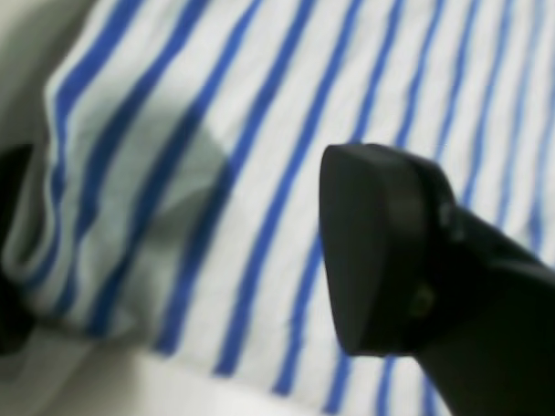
1. distance camera point column 104, row 124
Answer in centimetres. Leave out the unit.
11.3
2. distance camera point column 90, row 17
Answer in centimetres. Leave out the unit.
11.2
3. distance camera the shirt located at column 329, row 35
Answer in centimetres. Leave out the unit.
15.4
4. distance camera point column 553, row 254
Answer in centimetres. Leave out the unit.
19.8
5. distance camera point column 257, row 356
Answer in centimetres. Leave out the unit.
13.0
